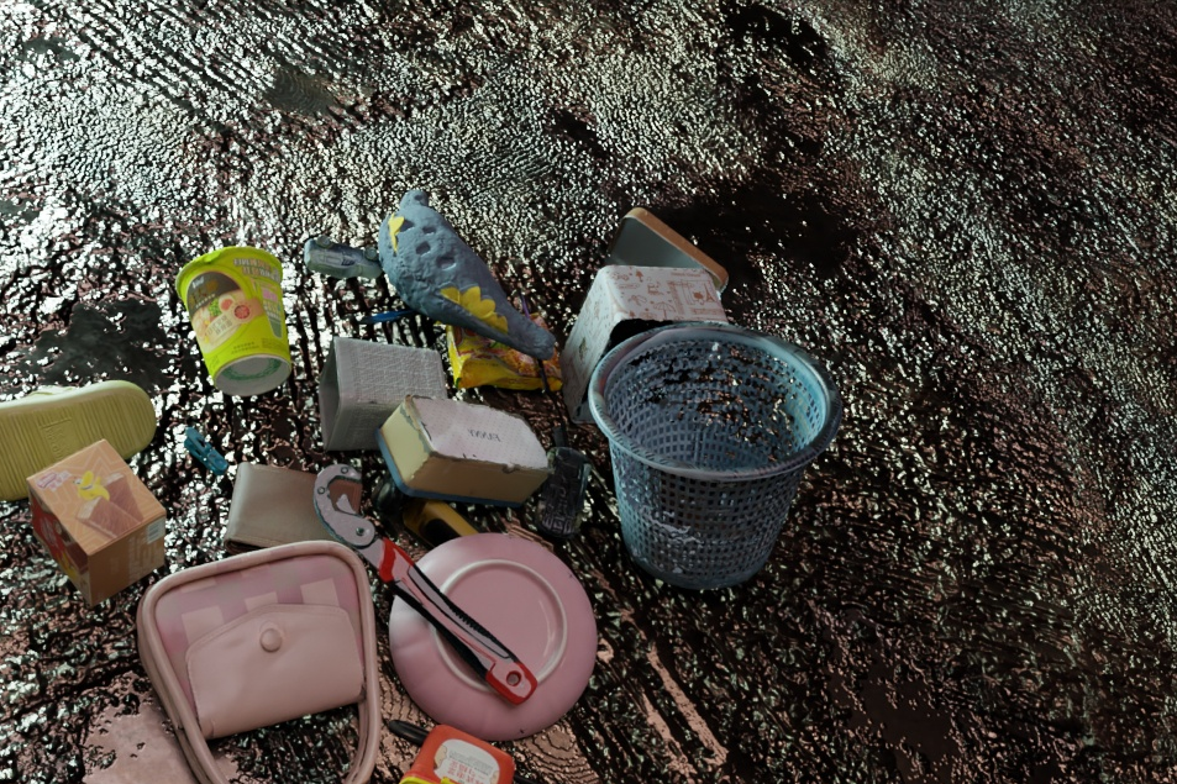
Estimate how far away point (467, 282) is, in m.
1.20
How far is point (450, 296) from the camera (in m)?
1.28
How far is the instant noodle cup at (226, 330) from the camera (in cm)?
115.1
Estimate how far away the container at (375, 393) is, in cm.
114.6
